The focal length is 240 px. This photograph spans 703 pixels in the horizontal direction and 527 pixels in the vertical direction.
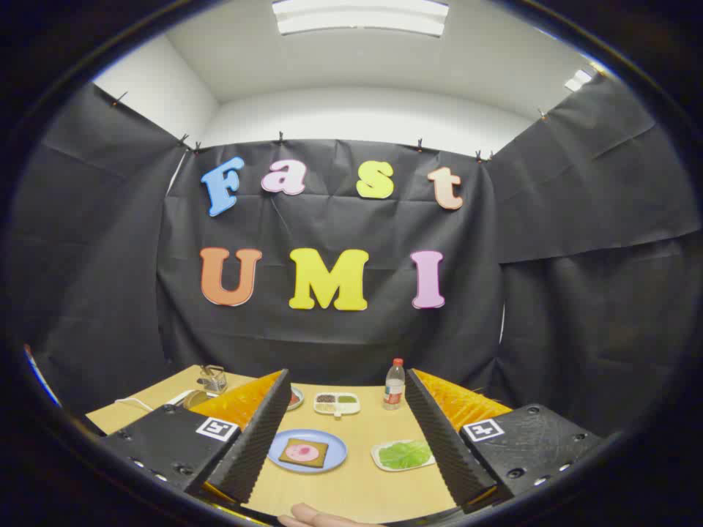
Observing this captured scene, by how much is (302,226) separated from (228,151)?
757mm

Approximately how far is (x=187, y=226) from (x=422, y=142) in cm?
145.4

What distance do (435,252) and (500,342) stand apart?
2.077 ft

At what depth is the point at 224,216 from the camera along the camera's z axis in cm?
105.8

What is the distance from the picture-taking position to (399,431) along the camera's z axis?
19.66 inches

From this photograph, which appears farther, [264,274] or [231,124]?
[231,124]

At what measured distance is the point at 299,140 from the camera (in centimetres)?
114.4

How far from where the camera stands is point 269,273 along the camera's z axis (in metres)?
1.040

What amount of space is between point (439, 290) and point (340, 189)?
738 mm

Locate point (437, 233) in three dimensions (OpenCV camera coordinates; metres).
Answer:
(0.422, -0.173, 1.100)

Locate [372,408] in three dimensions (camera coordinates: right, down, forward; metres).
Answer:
(0.068, 0.569, 0.661)

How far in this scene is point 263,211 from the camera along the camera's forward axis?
1080mm

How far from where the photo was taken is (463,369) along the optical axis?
3.168 ft

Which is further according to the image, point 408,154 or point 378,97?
point 378,97

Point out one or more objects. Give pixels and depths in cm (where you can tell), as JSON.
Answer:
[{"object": "bottle", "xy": [394, 383], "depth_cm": 63.8}, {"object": "divided dish", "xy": [336, 402], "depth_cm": 68.1}, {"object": "pale tray", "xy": [376, 459]}, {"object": "blue plate", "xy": [331, 458]}, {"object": "counter", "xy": [359, 490]}, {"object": "toaster", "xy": [213, 378], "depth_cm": 61.3}]

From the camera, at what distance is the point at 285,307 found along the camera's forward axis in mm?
1016

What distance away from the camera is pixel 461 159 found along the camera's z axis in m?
1.193

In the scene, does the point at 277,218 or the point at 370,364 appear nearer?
the point at 370,364
